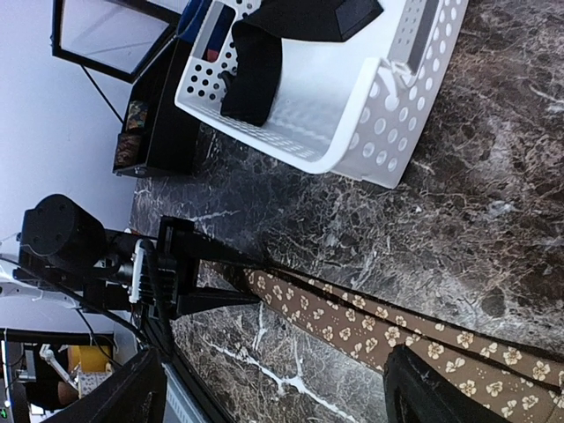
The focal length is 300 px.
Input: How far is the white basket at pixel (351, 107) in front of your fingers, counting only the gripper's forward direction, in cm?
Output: 7.9
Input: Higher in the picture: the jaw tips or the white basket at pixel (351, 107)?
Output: the white basket at pixel (351, 107)
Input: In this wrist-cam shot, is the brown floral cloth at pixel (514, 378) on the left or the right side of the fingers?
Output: right
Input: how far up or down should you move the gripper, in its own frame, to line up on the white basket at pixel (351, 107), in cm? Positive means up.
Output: 7.4
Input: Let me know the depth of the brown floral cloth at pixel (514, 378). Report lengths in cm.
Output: 11.3
